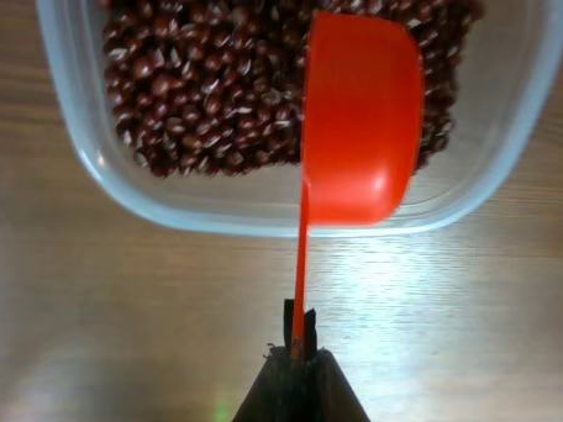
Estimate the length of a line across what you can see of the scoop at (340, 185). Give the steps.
Real size ≈ 2.7 cm
Edge pixels: (303, 184), (405, 189)
Size in the image = √((405 - 303)² + (189 - 184)²) = 102 px
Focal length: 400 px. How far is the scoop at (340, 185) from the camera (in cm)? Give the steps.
Distance = focal length × real size / size in the image = 400 × 2.7 / 102 = 10.6 cm
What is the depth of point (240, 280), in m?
0.270
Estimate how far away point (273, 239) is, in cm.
25.3
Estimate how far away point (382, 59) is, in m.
0.099
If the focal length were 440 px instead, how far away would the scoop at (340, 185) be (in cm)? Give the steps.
Distance = focal length × real size / size in the image = 440 × 2.7 / 102 = 11.6 cm
